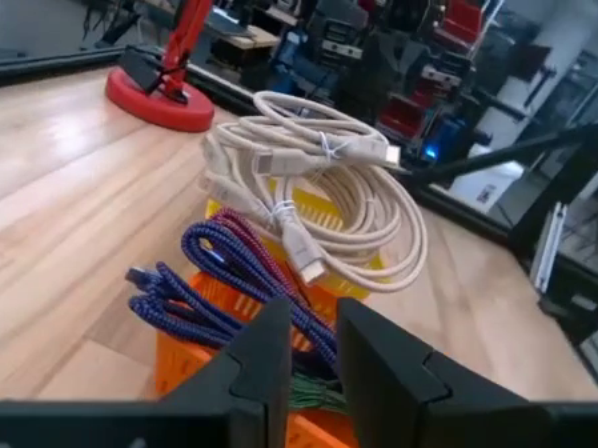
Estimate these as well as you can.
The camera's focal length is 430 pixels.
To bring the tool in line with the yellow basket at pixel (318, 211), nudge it right.
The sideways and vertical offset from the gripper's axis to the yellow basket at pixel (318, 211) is 2.9 cm to the right and 5.7 cm down.
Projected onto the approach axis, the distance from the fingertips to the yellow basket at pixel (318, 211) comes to 30.6 cm.
